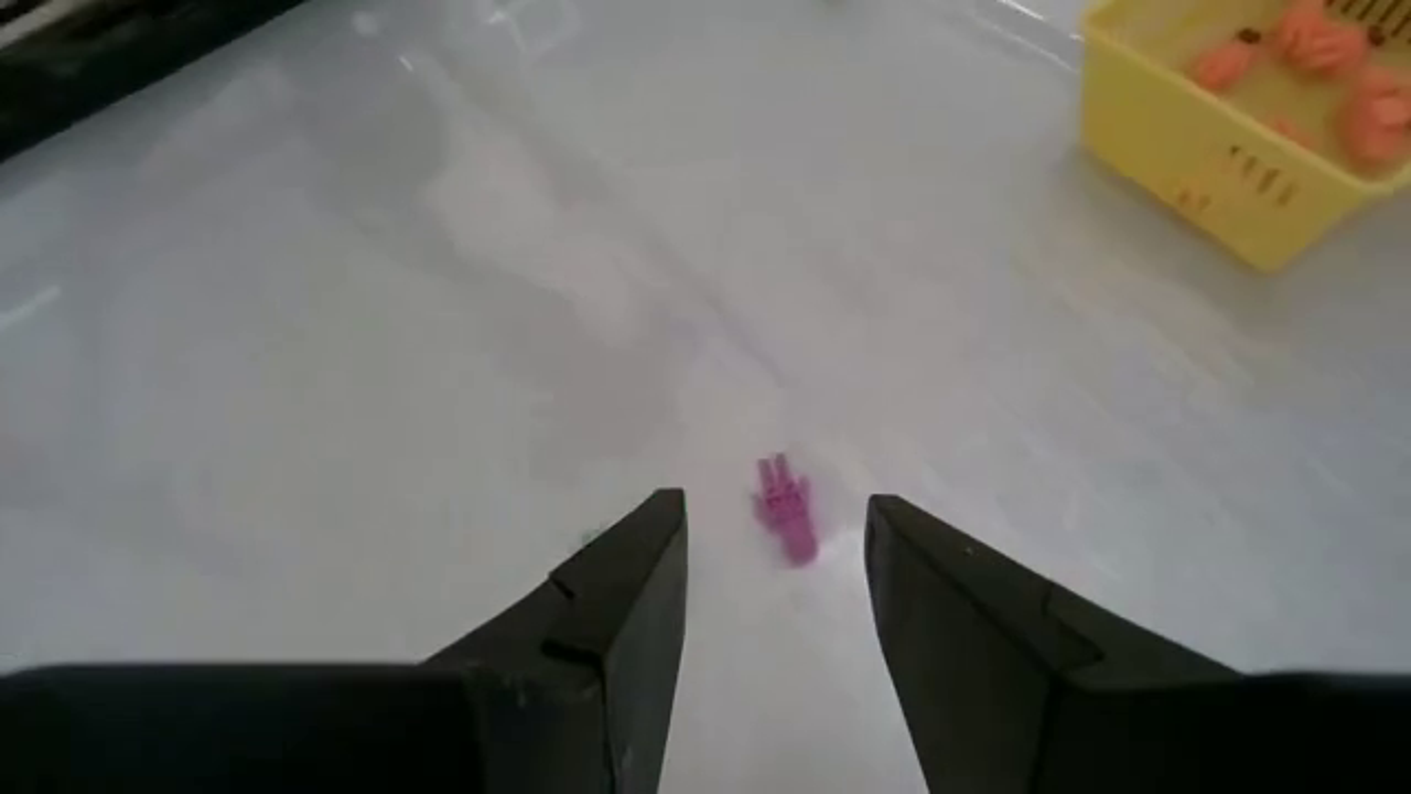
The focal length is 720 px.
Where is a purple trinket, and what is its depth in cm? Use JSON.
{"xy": [781, 508], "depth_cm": 24.5}
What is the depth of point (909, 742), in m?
0.210
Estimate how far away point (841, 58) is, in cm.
34.6
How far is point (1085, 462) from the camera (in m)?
0.241
